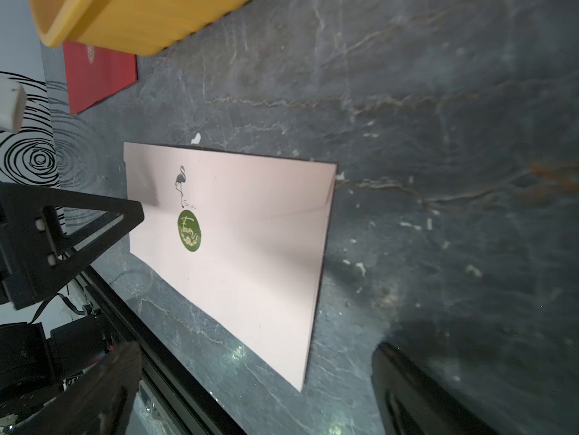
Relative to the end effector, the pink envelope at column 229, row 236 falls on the left.
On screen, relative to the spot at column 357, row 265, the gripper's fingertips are lower.
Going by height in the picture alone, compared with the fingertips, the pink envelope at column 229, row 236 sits higher.
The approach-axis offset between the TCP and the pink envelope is 3in.
